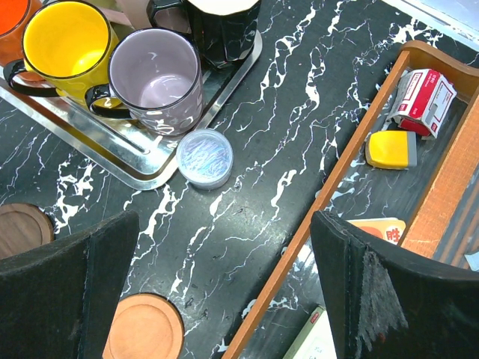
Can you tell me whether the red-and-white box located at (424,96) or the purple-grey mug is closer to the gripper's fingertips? the purple-grey mug
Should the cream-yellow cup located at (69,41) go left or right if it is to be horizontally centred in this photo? right
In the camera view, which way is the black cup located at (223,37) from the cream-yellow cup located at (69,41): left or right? right
